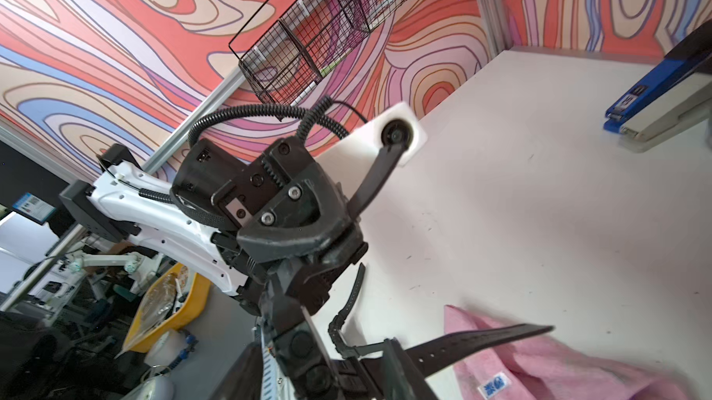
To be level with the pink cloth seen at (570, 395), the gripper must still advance 9.0cm.
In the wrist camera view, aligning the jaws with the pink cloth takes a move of 23.6cm right and 17.8cm down.
